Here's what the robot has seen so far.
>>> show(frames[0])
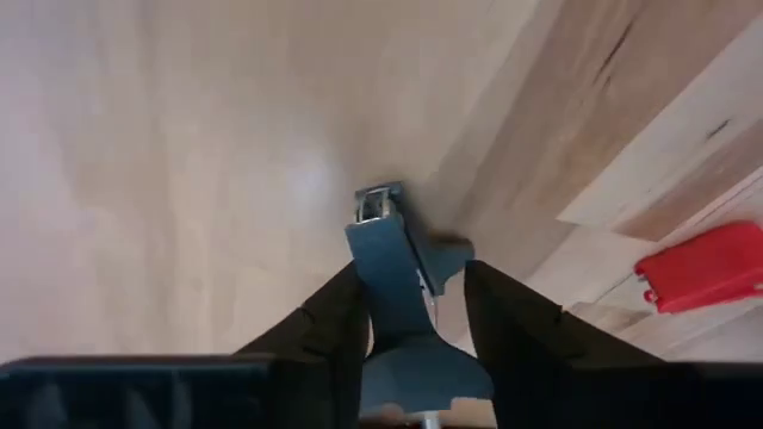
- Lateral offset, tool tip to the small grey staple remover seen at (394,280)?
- 0.8cm left
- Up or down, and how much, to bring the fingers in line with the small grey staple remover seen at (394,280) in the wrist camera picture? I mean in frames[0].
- 1.0cm up
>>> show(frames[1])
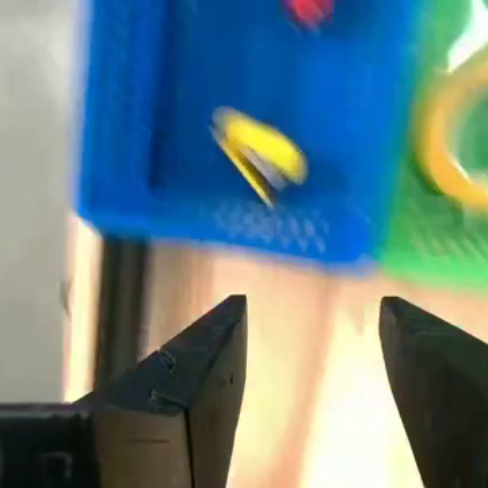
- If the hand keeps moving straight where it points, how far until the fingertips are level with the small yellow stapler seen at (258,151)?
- 9.7cm
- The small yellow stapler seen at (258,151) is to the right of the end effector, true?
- no
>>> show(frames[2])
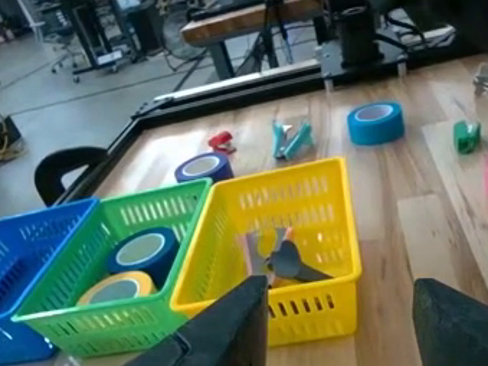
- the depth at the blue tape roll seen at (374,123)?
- 50.8cm
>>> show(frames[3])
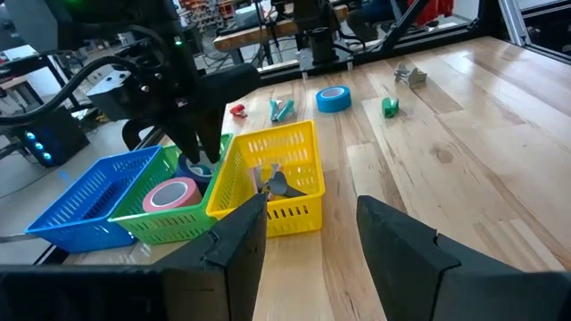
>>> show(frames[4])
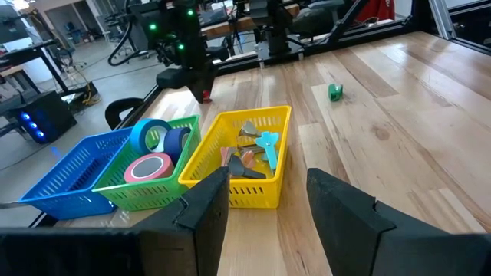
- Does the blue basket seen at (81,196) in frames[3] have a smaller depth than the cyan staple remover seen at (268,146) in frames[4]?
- no
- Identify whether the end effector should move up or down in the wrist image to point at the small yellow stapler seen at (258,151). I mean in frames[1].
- up
